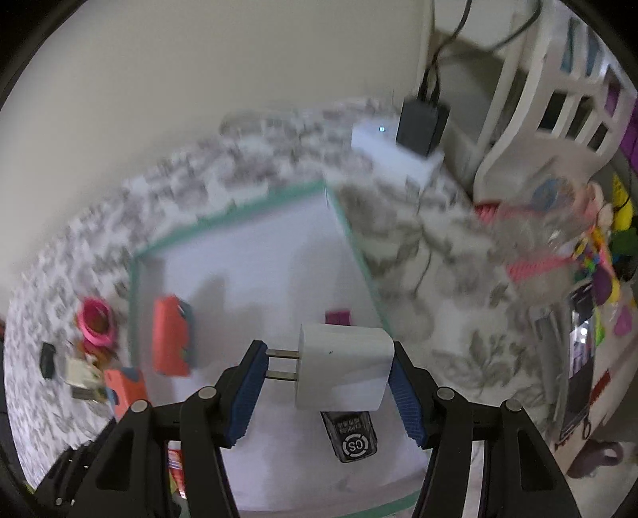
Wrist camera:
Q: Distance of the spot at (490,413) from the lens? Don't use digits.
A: six centimetres
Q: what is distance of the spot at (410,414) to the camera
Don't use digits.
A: eight centimetres
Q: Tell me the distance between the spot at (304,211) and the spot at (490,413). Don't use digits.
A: twenty-three centimetres
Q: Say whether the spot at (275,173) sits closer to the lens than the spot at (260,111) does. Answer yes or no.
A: yes
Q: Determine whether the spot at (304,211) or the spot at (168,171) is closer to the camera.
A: the spot at (304,211)
